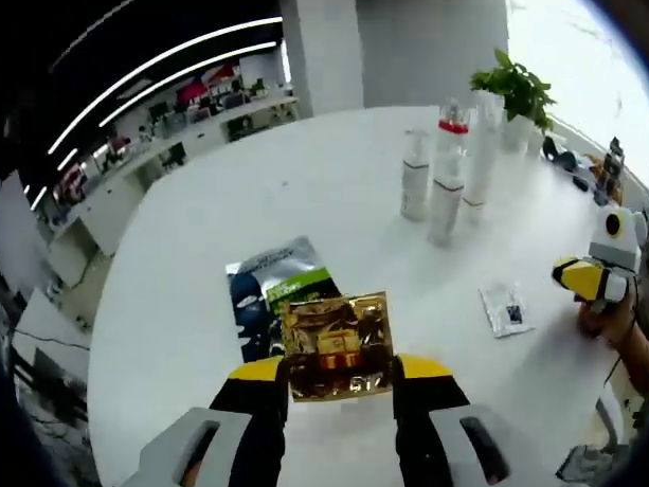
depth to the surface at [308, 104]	7 ft.
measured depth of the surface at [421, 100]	7 ft.
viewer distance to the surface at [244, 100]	10 ft.
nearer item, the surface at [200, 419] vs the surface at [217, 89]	The surface at [200, 419].
